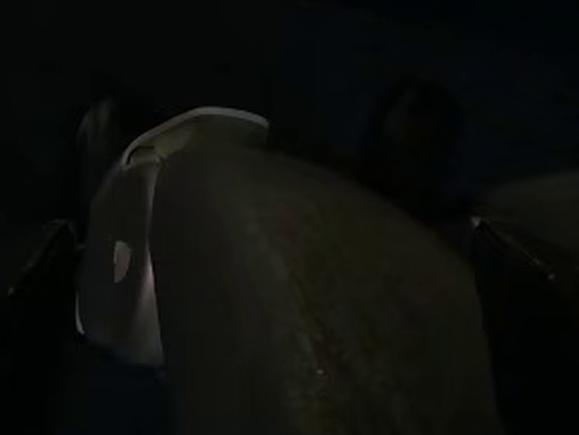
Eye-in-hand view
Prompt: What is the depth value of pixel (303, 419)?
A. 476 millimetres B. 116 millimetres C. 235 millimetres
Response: B

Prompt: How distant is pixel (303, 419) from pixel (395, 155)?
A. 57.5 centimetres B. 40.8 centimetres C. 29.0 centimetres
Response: A

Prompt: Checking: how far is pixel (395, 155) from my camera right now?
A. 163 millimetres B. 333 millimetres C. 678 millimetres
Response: C

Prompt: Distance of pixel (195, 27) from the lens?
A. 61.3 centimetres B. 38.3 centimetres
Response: A

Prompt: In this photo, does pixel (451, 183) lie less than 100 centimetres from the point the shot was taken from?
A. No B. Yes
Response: B

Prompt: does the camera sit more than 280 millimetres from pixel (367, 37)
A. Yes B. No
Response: A

